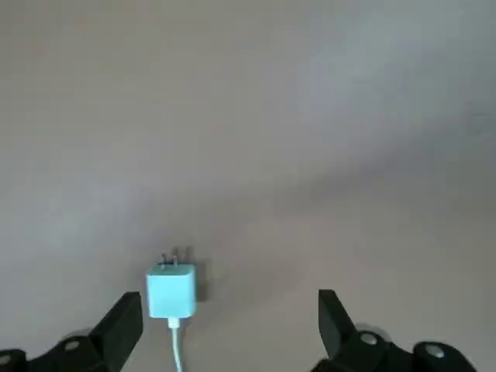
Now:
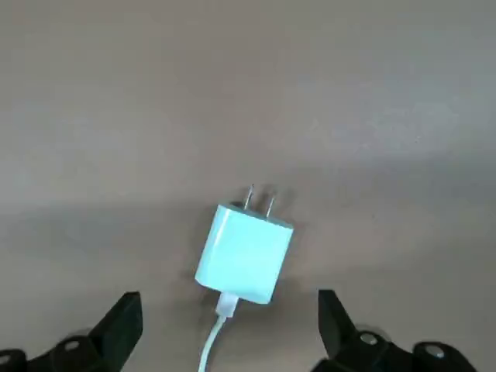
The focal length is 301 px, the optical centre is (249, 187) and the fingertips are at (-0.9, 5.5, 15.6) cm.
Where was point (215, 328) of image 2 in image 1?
[173, 340]
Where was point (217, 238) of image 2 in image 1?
[151, 292]
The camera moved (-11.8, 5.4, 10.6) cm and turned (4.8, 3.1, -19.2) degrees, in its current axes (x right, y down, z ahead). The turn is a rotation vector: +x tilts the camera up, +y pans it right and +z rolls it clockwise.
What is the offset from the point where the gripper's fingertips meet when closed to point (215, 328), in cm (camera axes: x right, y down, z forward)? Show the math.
Match in image 1: (173, 340)
Lens distortion: small
With the camera's turn undone = (173, 340) rotated by (-4.8, -3.1, 19.2) degrees = (98, 337)
Shift in x = 98 − 215 = -117 px
Pixels from centre = 98 − 249 = -151 px
Depth = (focal length × move right − pixels from centre × move ahead) / shift = (301 × (-11.8) − (-151) × 10.6) / (-117) = (-3551.8 − (-1600.6)) / (-117) = -1951.2 / (-117) = 16.7 cm
Right of the camera = (x − centre x) × depth / focal length = (215 − 249) × 16.7 / 301 = -1.9 cm
Down from the camera = (y − centre y) × depth / focal length = (328 − 187) × 16.7 / 301 = 7.8 cm
Offset = (right, down, depth) − fingertips = (-1.9, 7.8, 16.7) − (-0.9, 5.5, 15.6) = (-1.0, 2.3, 1.1) cm
Is that point where the fingertips would close? no
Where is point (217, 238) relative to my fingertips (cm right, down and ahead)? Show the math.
Match in image 1: (151, 292)
Lens distortion: small
With the camera's turn undone = (151, 292) rotated by (-4.8, -3.1, 19.2) degrees = (95, 280)
Shift in x = 95 − 217 = -122 px
Pixels from centre = 95 − 249 = -154 px
Depth = (focal length × move right − pixels from centre × move ahead) / shift = (301 × (-11.8) − (-154) × 10.6) / (-122) = (-3551.8 − (-1632.4)) / (-122) = -1919.4 / (-122) = 15.7 cm
Right of the camera = (x − centre x) × depth / focal length = (217 − 249) × 15.7 / 301 = -1.7 cm
Down from the camera = (y − centre y) × depth / focal length = (238 − 187) × 15.7 / 301 = 2.7 cm
Offset = (right, down, depth) − fingertips = (-1.7, 2.7, 15.7) − (-0.9, 5.5, 15.6) = (-0.8, -2.8, 0.1) cm
Is that point where the fingertips would close? no
